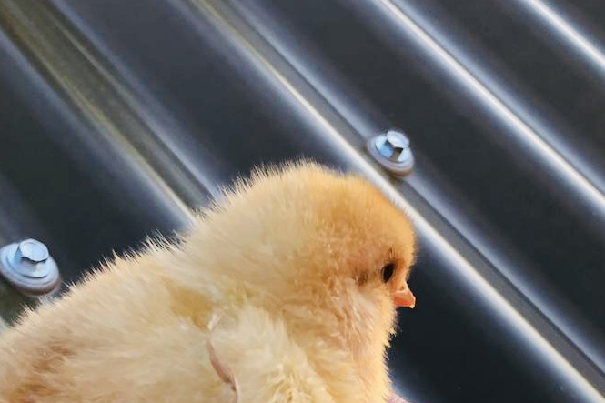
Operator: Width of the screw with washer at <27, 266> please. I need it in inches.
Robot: The screw with washer at <27, 266> has a width of 0.6 inches.
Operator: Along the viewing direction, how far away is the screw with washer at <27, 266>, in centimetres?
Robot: The camera sees the screw with washer at <27, 266> at a depth of 25.8 centimetres.
